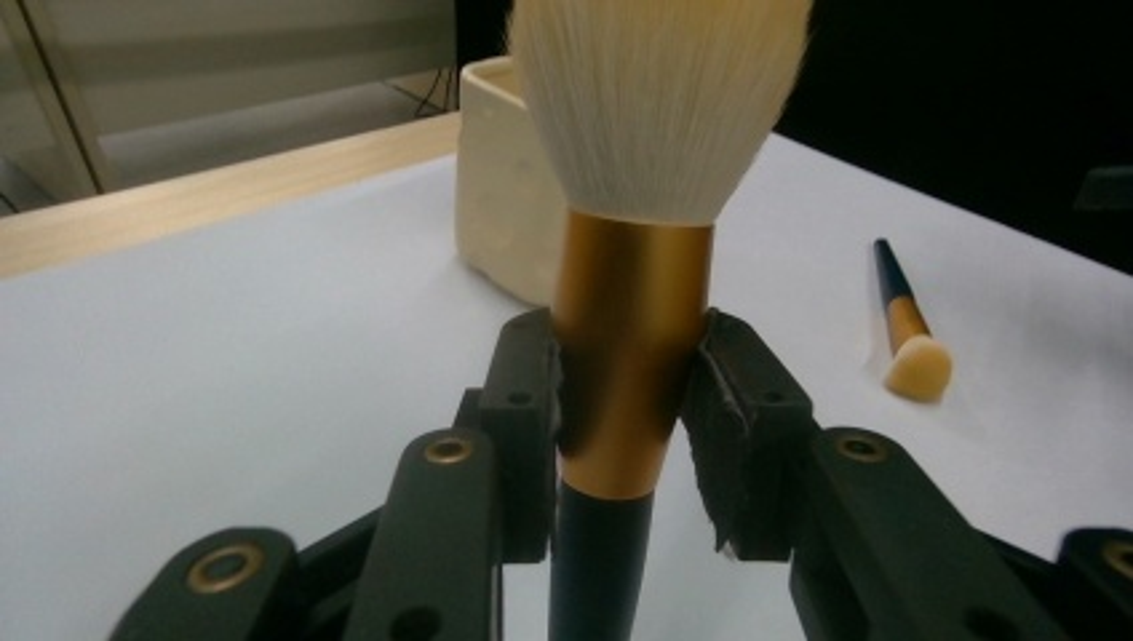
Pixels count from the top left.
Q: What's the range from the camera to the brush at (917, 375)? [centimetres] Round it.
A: Its depth is about 31 cm.
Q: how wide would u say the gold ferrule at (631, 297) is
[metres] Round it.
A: Looks like 0.02 m.
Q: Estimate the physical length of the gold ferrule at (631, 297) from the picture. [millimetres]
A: It comes to about 41 mm.
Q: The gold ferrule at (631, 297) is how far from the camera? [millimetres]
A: Approximately 80 mm.
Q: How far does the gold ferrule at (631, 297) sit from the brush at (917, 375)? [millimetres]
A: Somewhere around 289 mm.
